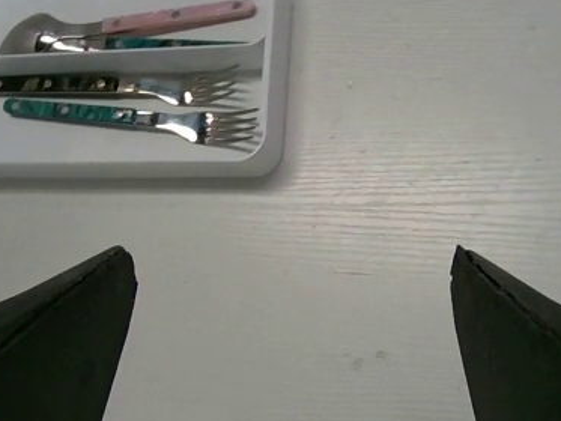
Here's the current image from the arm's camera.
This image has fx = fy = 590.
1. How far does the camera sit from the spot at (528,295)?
~4.2 inches
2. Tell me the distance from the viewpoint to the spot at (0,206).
~18.0 inches
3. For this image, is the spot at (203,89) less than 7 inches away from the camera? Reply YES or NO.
NO
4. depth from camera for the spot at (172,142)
~16.8 inches
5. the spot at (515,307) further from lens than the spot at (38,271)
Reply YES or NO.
NO
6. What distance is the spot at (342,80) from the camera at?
~15.9 inches
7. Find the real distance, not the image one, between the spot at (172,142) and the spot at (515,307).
~13.8 inches
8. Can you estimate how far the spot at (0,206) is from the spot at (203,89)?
~7.1 inches
